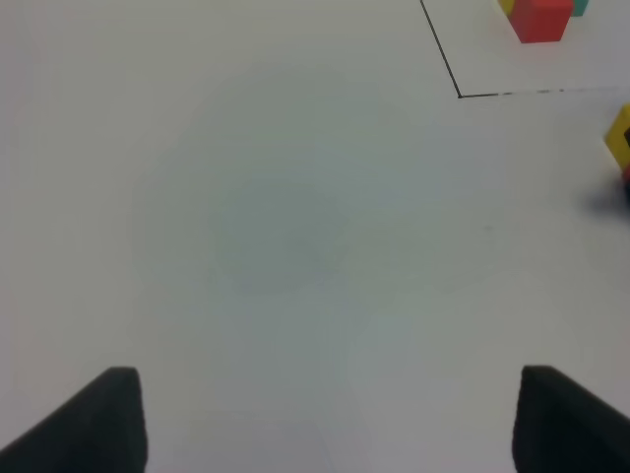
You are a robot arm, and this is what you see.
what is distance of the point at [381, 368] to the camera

0.376 m

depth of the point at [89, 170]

0.471 m

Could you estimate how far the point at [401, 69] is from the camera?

0.557 m

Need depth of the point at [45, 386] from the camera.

0.362 m

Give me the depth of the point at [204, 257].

0.424 m

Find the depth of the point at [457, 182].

0.473 m

